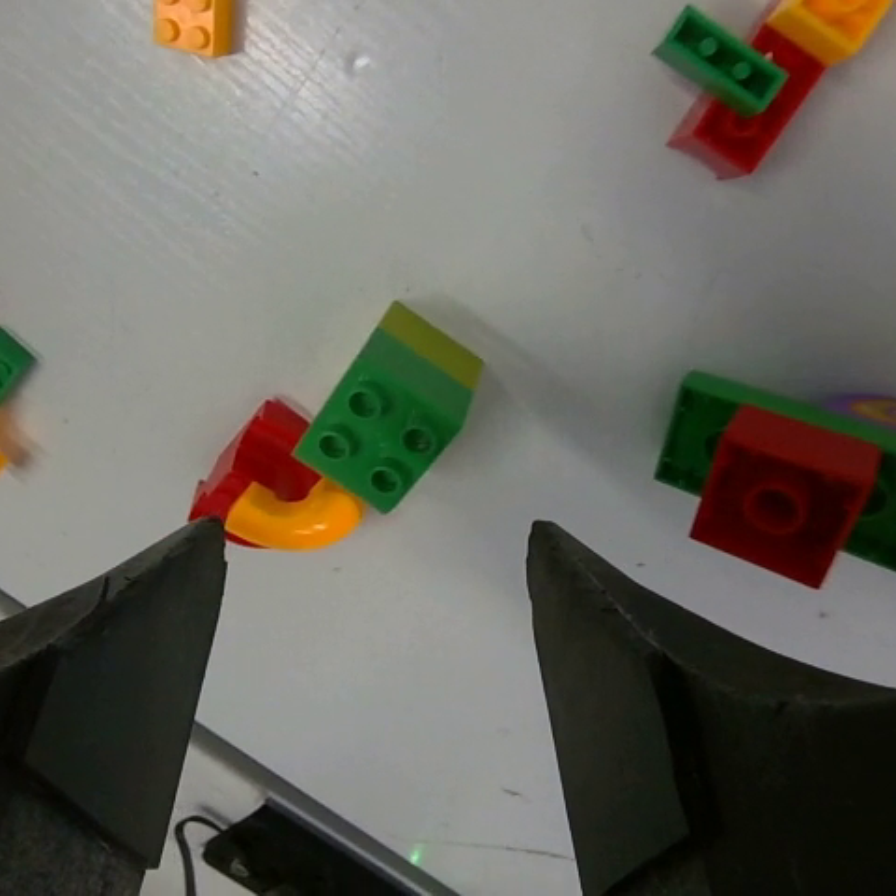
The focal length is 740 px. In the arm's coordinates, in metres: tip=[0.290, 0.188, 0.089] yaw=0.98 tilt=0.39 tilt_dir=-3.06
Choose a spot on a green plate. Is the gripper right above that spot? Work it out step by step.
Green plate: pixel (691, 435)
Going straight down, the gripper lands at: (419, 432)
Gap right in the picture ~ 0.067 m
Gap up in the picture ~ -0.009 m
Picture right, in the arm's axes = (cos(yaw), sin(yaw)) = (cos(0.98), sin(0.98)) = (0.557, 0.830)
Picture up, in the arm's axes = (-sin(yaw), cos(yaw)) = (-0.830, 0.557)
Move = gap right * picture right + gap up * picture up = 0.067 * (0.557, 0.830) + (-0.009) * (-0.830, 0.557) = (0.045, 0.051) m
New position = tip + move = (0.290, 0.188) + (0.045, 0.051) = (0.335, 0.239) m
Length of the move = sqrt(0.045**2 + 0.051**2) = 0.068 m
Lined up (within 0.02 m)? 0.068 >= 0.02, so no
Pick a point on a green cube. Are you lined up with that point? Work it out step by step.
Green cube: pixel (389, 417)
Going straight down, the gripper lands at: (419, 432)
Gap right in the picture ~ -0.009 m
Gap up in the picture ~ 0.002 m
Picture right, in the arm's axes = (cos(yaw), sin(yaw)) = (cos(0.98), sin(0.98)) = (0.557, 0.830)
Picture up, in the arm's axes = (-sin(yaw), cos(yaw)) = (-0.830, 0.557)
Move = gap right * picture right + gap up * picture up = -0.009 * (0.557, 0.830) + 0.002 * (-0.830, 0.557) = (-0.007, -0.006) m
New position = tip + move = (0.290, 0.188) + (-0.007, -0.006) = (0.283, 0.182) m
Length of the move = sqrt((-0.007)**2 + (-0.006)**2) = 0.009 m
Lined up (within 0.02 m)? 0.009 < 0.02, so yes
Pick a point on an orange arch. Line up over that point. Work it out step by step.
Orange arch: pixel (277, 506)
Going straight down, the gripper lands at: (419, 432)
Gap right in the picture ~ -0.050 m
Gap up in the picture ~ -0.046 m
Picture right, in the arm's axes = (cos(yaw), sin(yaw)) = (cos(0.98), sin(0.98)) = (0.557, 0.830)
Picture up, in the arm's axes = (-sin(yaw), cos(yaw)) = (-0.830, 0.557)
Move = gap right * picture right + gap up * picture up = -0.050 * (0.557, 0.830) + (-0.046) * (-0.830, 0.557) = (0.010, -0.067) m
New position = tip + move = (0.290, 0.188) + (0.010, -0.067) = (0.300, 0.121) m
Length of the move = sqrt(0.010**2 + (-0.067)**2) = 0.068 m
Lined up before moving (within 0.02 m)? 0.068 >= 0.02, so no
